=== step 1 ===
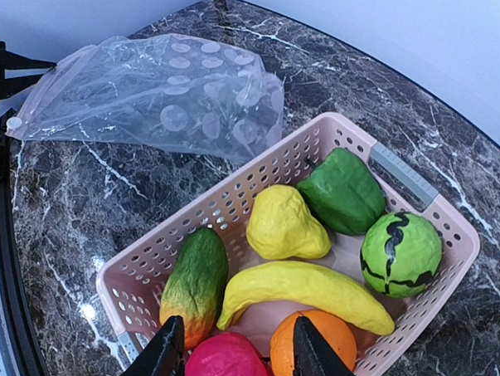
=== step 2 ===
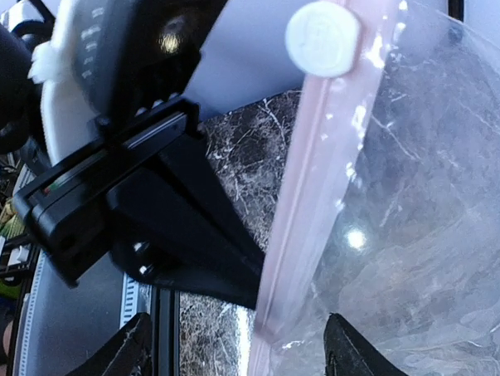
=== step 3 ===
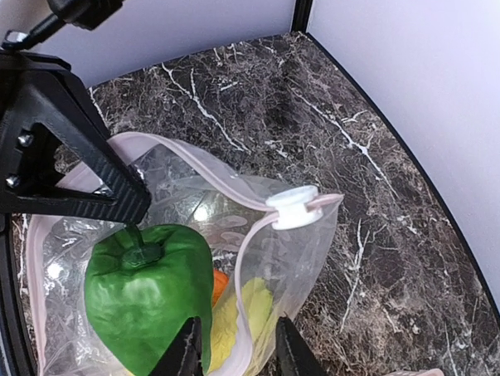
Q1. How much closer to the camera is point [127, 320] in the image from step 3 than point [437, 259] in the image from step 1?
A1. 8.8cm

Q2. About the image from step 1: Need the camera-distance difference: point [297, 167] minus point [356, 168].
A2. 4.1cm

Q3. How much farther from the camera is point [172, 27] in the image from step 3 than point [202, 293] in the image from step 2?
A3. 40.3cm

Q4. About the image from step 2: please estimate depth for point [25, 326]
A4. 50.7cm

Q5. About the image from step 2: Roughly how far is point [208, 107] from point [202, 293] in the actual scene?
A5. 61.9cm

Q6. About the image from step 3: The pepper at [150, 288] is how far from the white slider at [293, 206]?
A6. 7.4cm

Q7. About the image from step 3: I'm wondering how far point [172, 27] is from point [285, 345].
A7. 61.7cm

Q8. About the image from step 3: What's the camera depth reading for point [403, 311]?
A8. 34.9cm

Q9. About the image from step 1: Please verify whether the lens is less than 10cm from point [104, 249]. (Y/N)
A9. N

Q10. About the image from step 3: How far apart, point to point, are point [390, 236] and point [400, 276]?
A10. 6.6cm

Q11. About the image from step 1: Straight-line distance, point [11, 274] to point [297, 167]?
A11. 45.4cm

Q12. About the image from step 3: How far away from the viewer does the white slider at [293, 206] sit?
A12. 9.1cm

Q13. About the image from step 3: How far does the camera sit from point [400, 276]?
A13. 37.2cm

